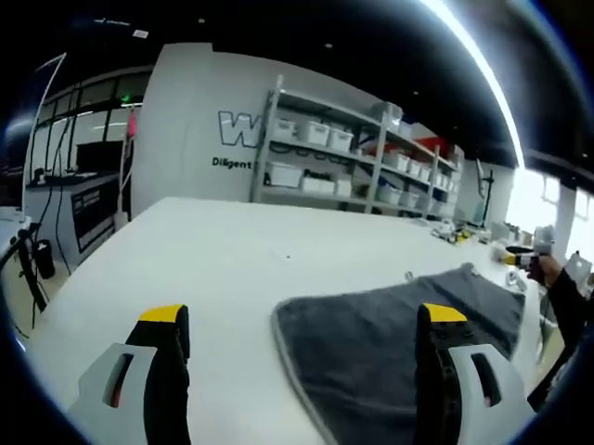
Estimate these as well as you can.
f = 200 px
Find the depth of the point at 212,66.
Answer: It's about 1.82 metres away.
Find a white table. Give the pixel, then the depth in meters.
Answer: 204,269, 0.33 metres
